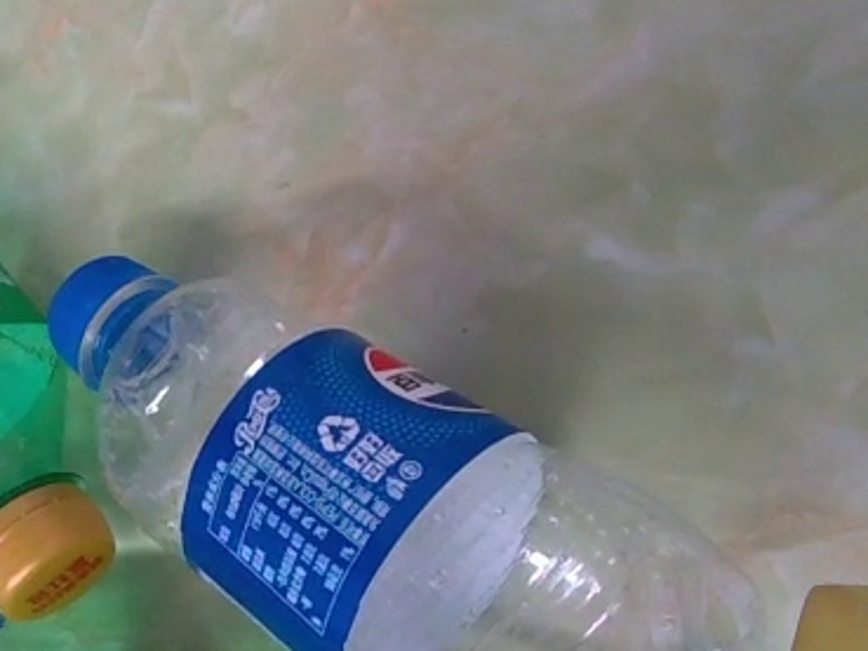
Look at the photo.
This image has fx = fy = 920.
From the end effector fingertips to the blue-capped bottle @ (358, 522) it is 0.05 metres.
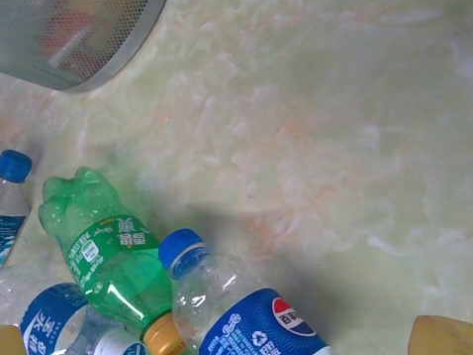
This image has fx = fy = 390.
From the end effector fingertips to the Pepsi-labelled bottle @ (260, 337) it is 0.10 metres.
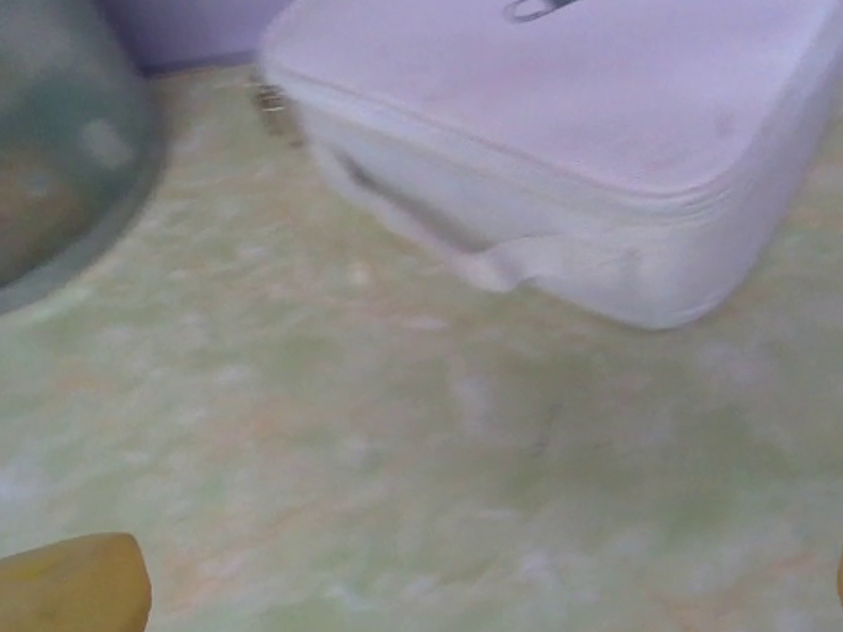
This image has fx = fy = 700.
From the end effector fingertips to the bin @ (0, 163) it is 0.35 metres.
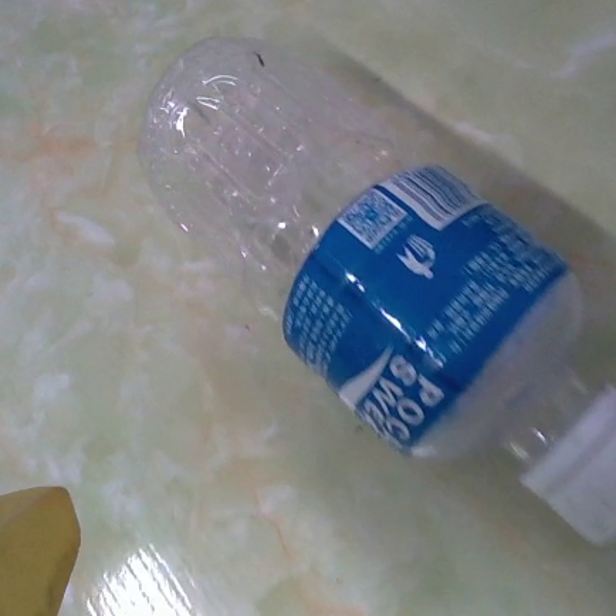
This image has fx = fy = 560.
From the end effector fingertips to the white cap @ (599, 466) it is 0.06 metres.
